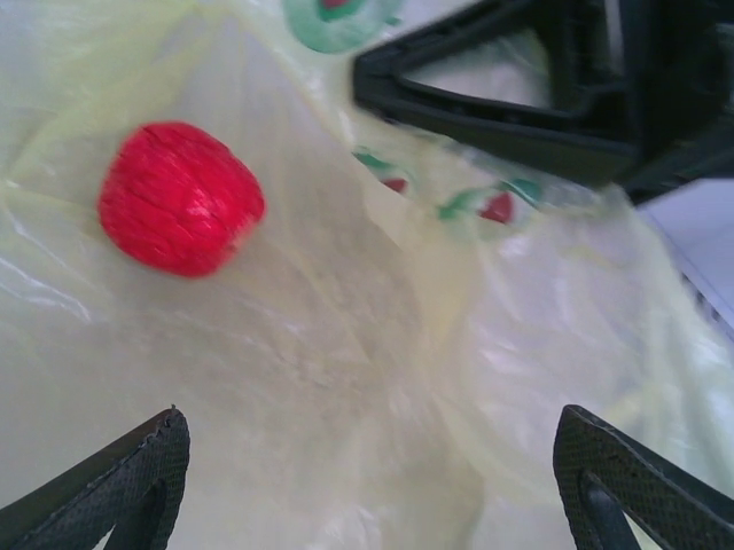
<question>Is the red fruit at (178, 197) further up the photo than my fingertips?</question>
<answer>yes</answer>
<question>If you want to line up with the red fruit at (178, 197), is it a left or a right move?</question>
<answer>left</answer>
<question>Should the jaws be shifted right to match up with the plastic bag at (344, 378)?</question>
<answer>no</answer>
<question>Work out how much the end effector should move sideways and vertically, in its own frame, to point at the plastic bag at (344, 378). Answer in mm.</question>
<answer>13 mm left and 87 mm down</answer>
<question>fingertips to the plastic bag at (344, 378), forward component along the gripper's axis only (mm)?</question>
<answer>around 121 mm</answer>
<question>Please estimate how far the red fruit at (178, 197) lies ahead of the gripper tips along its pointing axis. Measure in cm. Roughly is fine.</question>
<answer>around 11 cm</answer>
